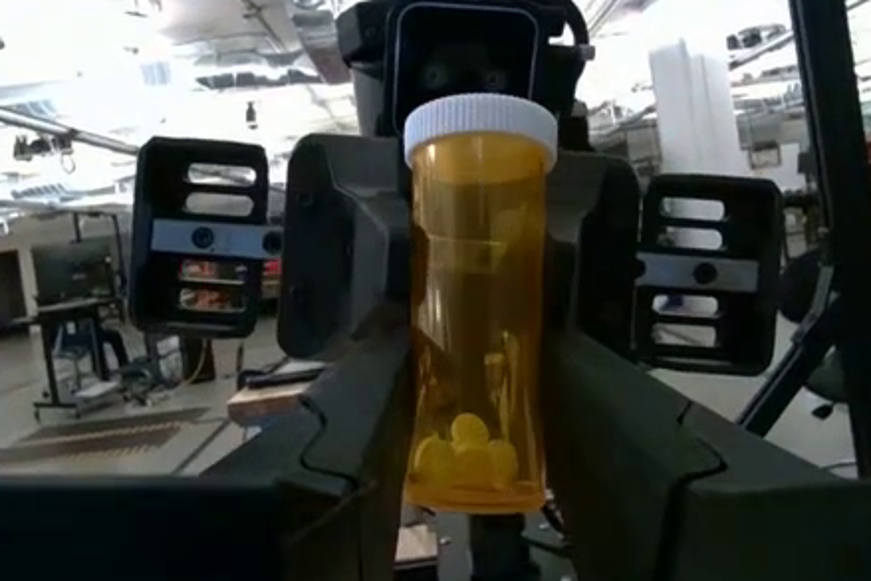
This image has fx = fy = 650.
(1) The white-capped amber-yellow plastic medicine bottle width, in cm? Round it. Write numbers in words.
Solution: Two centimetres
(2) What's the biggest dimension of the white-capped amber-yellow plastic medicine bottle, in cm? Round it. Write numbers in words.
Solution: Six centimetres
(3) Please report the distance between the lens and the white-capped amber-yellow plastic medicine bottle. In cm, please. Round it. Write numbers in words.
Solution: Ten centimetres
